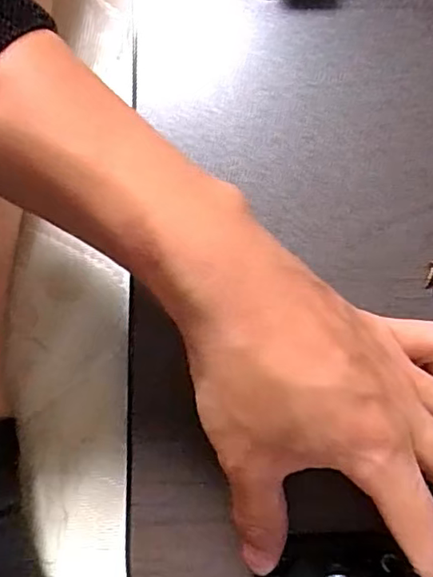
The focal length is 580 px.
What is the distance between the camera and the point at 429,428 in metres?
0.212

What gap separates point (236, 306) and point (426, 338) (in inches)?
3.65

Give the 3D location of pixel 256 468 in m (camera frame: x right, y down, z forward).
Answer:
(0.014, 0.062, 0.205)

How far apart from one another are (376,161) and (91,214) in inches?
5.96

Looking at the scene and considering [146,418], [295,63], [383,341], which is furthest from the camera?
[295,63]

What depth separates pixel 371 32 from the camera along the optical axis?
289 millimetres

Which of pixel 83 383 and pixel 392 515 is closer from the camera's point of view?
pixel 392 515

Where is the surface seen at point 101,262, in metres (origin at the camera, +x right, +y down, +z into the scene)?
(-0.057, -0.013, 0.293)

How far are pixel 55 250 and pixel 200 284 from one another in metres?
0.135

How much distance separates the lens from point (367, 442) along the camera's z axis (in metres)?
0.194

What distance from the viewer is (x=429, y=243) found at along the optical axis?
0.868 ft

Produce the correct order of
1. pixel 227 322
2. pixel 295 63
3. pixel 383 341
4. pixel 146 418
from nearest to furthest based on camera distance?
pixel 227 322, pixel 383 341, pixel 146 418, pixel 295 63

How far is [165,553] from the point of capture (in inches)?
9.83

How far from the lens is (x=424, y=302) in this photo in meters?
0.260

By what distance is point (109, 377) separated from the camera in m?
0.282

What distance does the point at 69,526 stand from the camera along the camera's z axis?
10.73 inches

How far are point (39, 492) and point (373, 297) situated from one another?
17.6 centimetres

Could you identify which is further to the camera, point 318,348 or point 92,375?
point 92,375

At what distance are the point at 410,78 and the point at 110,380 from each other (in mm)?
211

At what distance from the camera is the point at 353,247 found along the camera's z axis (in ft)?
0.886

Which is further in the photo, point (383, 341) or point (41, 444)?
point (41, 444)

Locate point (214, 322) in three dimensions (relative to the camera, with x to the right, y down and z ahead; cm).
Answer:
(0.0, 1.1, 19.1)

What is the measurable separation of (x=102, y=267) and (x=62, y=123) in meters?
0.111
